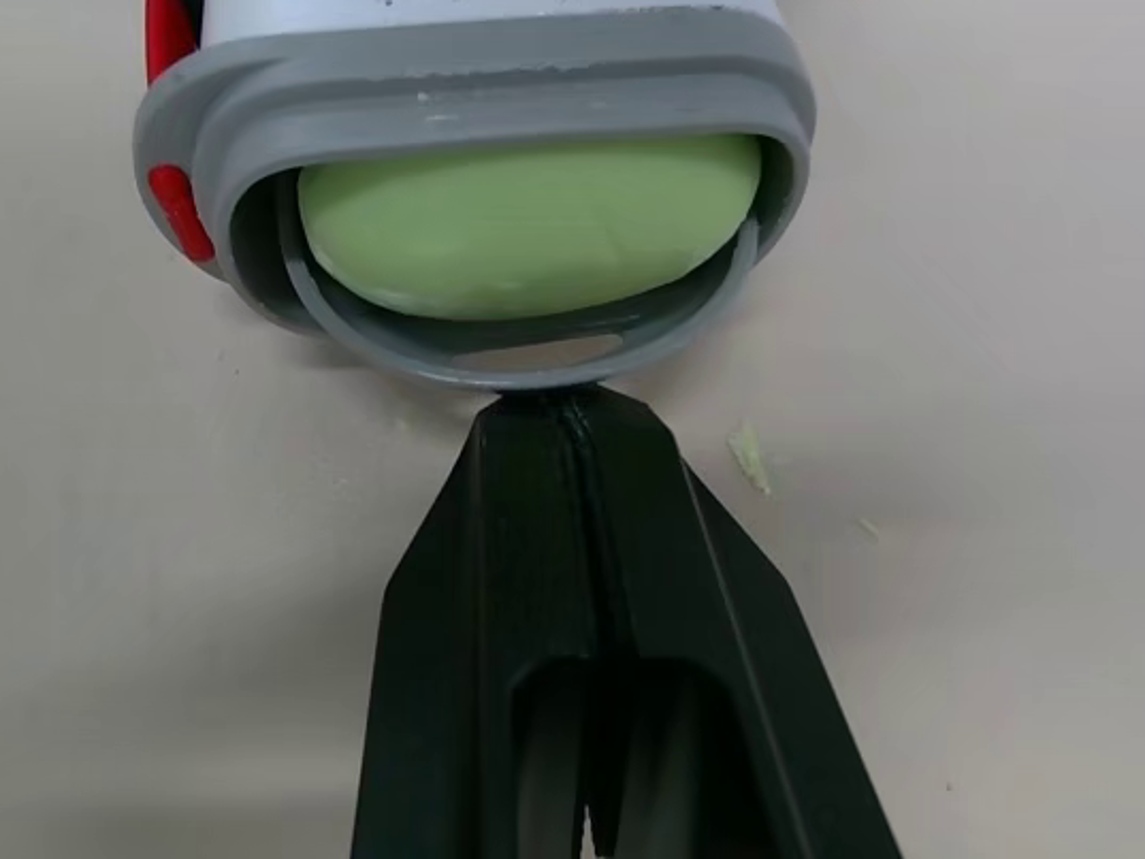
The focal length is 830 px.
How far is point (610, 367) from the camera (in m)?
0.09
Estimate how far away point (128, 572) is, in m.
0.11
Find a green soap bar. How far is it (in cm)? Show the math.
Location: (534, 229)
Edges: (310, 247), (744, 218)
Apparent size = sqrt((744 - 310)**2 + (247 - 218)**2) = 435 px
Actual size ~ 4.5 cm
Depth = focal length * actual size / apparent size = 830 * 4.5 / 435 = 8.6 cm
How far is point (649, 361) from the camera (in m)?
0.09
